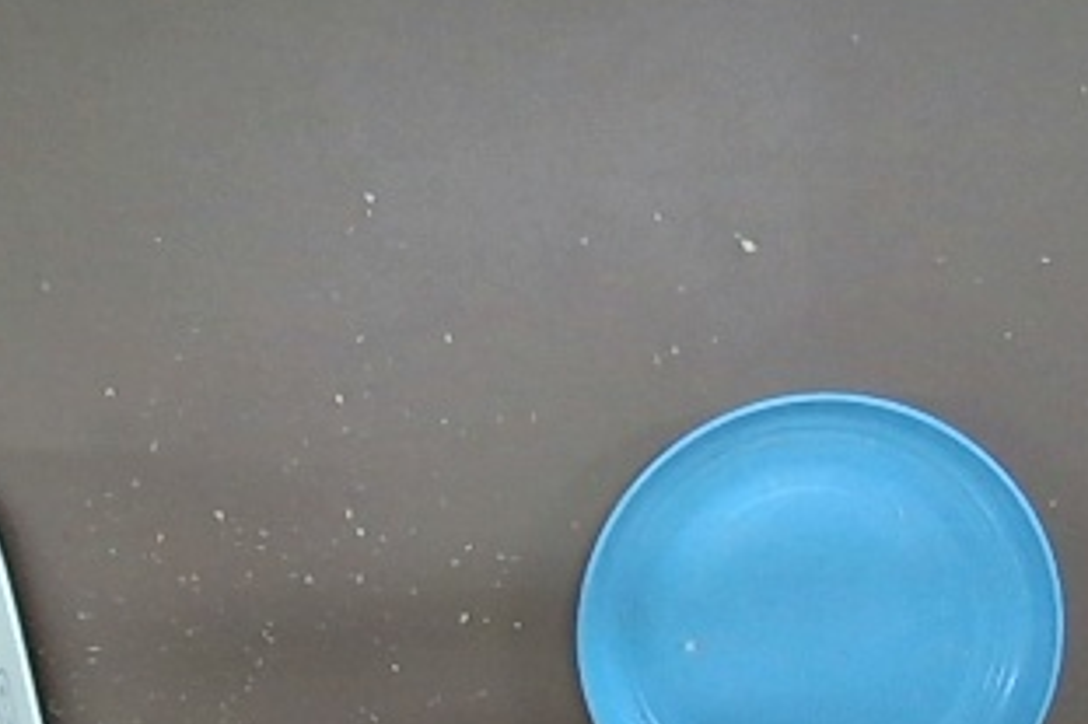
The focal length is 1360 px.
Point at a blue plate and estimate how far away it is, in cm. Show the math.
Position in the image: (820, 631)
Edges: (578, 631), (1061, 631)
Size in pixels = 1061 - 578 = 483 px
Actual size ≈ 19.6 cm
Depth = focal length * actual size / size in pixels = 1360 * 19.6 / 483 = 55.2 cm
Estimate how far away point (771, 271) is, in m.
0.553
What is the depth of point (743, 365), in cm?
55.9
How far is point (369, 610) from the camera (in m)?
0.572
